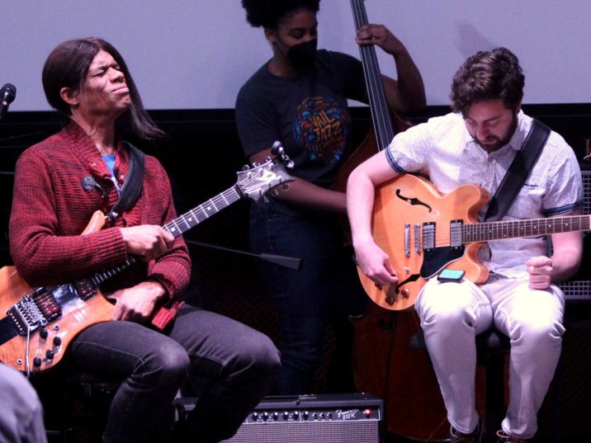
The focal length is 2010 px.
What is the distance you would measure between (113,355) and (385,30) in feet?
8.24

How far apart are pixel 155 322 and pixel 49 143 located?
2.35ft

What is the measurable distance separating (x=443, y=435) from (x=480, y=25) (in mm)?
1986

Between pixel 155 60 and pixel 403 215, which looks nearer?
pixel 403 215

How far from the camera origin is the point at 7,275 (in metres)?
6.55

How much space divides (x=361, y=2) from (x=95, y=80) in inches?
69.6

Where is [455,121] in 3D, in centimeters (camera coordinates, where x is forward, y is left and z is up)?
(711, -57, 35)

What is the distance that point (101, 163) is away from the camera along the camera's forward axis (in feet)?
21.9

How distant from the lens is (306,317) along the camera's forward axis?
25.6 feet

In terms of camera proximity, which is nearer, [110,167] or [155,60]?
[110,167]

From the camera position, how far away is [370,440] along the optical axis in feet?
22.7

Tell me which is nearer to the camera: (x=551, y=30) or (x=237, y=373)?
(x=237, y=373)

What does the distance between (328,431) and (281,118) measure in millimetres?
1566

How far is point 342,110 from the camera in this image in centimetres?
812

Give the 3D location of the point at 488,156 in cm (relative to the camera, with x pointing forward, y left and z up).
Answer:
(698, -67, 23)

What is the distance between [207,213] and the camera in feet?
22.4

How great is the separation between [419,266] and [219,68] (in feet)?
7.02

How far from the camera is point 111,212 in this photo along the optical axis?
6642mm

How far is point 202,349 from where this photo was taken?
6.38 meters

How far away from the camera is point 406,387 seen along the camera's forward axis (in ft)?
24.9

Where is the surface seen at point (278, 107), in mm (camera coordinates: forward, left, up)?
(7986, 67, 453)
